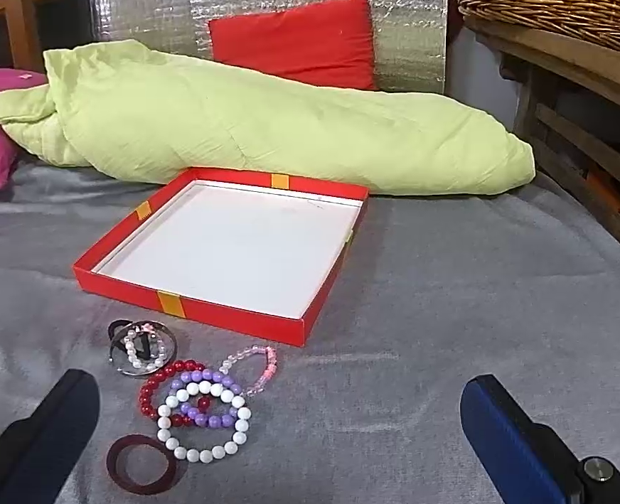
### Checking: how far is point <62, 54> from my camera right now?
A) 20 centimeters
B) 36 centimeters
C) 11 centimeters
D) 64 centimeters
D) 64 centimeters

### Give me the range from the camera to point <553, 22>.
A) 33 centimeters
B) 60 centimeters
B) 60 centimeters

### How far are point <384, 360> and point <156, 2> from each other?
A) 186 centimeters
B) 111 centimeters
B) 111 centimeters

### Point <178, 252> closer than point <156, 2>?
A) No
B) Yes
B) Yes

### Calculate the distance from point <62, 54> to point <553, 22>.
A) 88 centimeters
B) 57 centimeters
A) 88 centimeters

